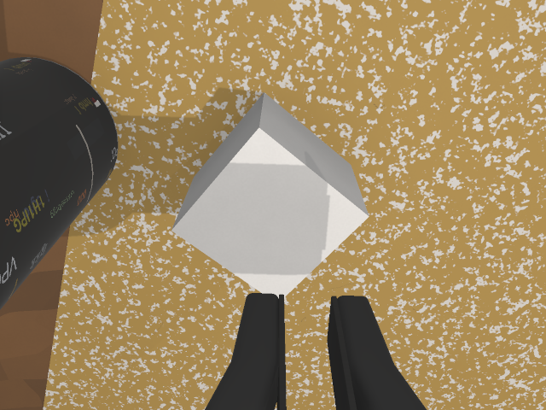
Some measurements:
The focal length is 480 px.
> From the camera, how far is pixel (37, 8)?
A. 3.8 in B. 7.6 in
B
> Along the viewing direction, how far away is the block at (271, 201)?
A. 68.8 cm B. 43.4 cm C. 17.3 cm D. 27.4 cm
C
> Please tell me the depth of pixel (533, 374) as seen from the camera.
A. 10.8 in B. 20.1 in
A
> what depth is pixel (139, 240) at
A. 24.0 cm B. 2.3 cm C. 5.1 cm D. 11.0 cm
A
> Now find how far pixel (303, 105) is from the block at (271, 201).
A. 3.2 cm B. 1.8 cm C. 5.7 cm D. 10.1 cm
C
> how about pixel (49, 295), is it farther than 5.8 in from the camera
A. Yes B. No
A
